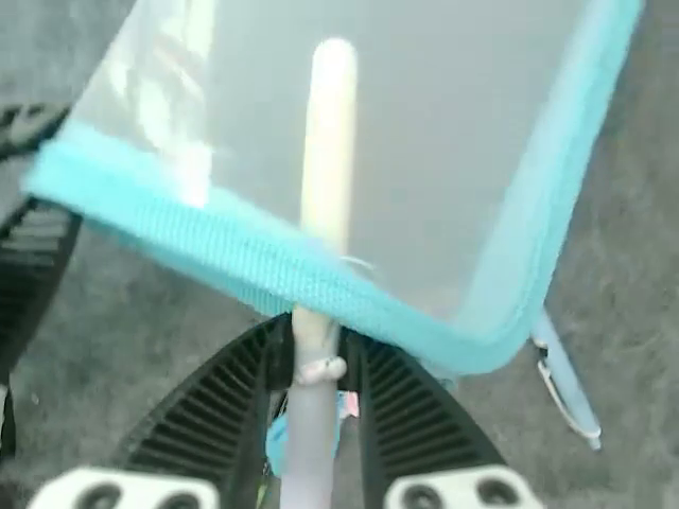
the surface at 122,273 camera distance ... 22.5 cm.
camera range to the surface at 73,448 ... 24.8 cm.
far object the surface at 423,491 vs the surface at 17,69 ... The surface at 17,69.
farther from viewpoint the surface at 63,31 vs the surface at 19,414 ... The surface at 19,414.
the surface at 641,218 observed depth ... 22.3 cm.
